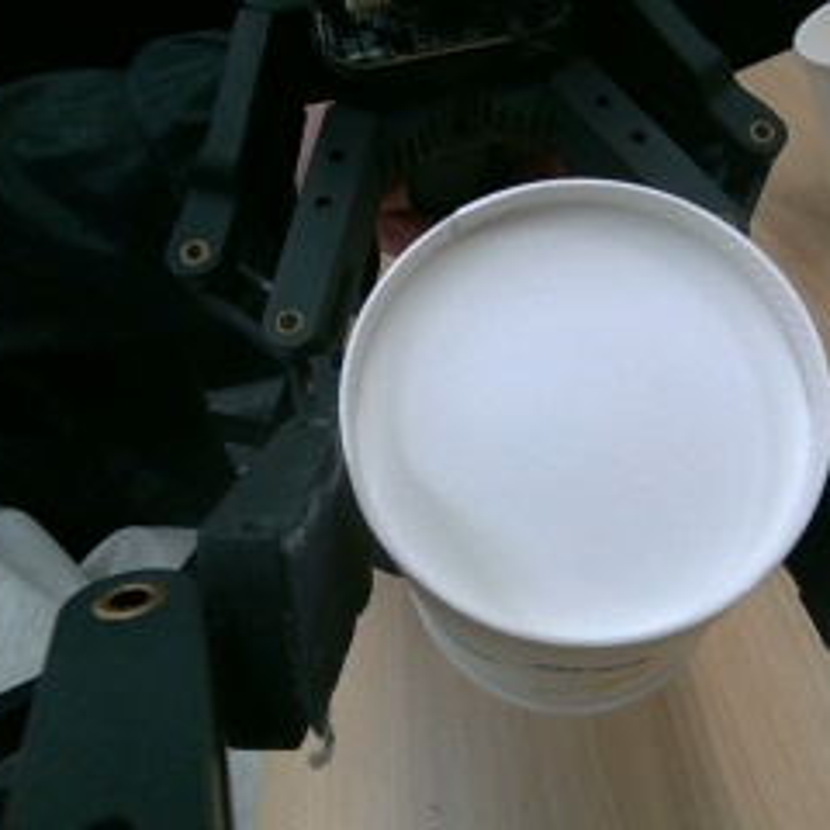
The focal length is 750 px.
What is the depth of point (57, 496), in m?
0.361
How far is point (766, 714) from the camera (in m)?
0.205
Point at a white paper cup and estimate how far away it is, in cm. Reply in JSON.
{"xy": [589, 413], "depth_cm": 8.5}
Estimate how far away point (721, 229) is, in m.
0.089
